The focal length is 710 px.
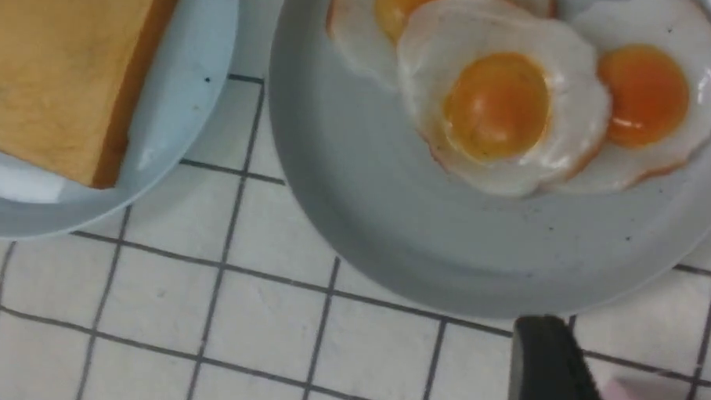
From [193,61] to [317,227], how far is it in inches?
3.79

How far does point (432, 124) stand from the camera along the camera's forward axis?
276mm

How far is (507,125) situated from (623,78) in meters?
0.048

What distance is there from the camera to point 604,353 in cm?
27.2

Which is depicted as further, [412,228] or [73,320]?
[73,320]

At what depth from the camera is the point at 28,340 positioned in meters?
0.315

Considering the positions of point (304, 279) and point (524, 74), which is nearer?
point (524, 74)

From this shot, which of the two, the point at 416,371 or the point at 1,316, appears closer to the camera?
the point at 416,371

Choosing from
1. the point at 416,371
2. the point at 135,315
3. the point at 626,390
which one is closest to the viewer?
the point at 626,390

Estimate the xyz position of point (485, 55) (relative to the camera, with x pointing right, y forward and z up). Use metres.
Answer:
(0.049, 0.268, 0.055)

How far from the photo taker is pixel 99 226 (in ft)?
1.026

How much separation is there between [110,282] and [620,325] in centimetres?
21.2

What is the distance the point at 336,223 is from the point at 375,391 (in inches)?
2.77

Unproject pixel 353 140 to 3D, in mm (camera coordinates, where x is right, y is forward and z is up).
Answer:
(-1, 292, 25)

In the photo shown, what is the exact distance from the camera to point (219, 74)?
0.302 metres

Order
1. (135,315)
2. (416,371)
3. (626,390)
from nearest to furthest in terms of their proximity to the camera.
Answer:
1. (626,390)
2. (416,371)
3. (135,315)

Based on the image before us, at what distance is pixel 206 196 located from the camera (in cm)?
30.5

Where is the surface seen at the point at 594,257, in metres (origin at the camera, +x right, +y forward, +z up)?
(0.092, 0.271, -0.022)

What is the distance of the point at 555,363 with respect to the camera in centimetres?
9.2

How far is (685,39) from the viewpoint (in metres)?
0.266

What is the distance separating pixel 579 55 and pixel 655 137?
0.140 feet

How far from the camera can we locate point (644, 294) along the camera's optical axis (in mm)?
270

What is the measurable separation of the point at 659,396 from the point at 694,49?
131 mm
